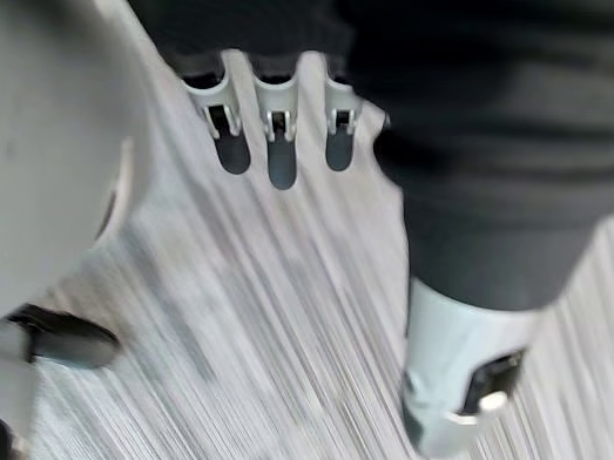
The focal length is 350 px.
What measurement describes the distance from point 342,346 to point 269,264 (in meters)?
0.216

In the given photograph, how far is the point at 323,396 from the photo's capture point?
65.2 cm

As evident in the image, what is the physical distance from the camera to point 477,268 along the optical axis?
0.061m

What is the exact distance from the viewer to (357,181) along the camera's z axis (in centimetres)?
65.5

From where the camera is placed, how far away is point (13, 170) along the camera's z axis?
0.498 ft

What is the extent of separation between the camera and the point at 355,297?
66.6cm

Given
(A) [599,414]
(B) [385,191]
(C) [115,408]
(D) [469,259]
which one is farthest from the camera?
(A) [599,414]

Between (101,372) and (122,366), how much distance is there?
0.028 meters

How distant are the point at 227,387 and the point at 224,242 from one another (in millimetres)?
244

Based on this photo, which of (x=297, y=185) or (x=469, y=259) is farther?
(x=297, y=185)

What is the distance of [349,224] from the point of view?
25.73 inches

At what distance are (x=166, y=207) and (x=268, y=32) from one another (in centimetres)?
50.9

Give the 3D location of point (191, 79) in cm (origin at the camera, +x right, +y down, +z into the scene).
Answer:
(-4.1, -5.5, 13.2)

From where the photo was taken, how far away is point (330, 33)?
0.237ft

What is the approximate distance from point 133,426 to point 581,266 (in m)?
1.082

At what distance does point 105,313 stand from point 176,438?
0.231 m

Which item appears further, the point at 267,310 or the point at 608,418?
the point at 608,418

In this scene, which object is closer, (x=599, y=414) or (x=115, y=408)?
(x=115, y=408)

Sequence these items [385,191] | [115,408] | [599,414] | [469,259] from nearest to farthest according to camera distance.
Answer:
[469,259] < [115,408] < [385,191] < [599,414]

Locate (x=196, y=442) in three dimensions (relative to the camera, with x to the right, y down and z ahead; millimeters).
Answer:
(-179, 348, 578)

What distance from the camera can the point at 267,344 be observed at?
23.99 inches

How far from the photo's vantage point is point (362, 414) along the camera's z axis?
685 millimetres

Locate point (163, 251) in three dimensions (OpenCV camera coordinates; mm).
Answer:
(-217, 33, 547)
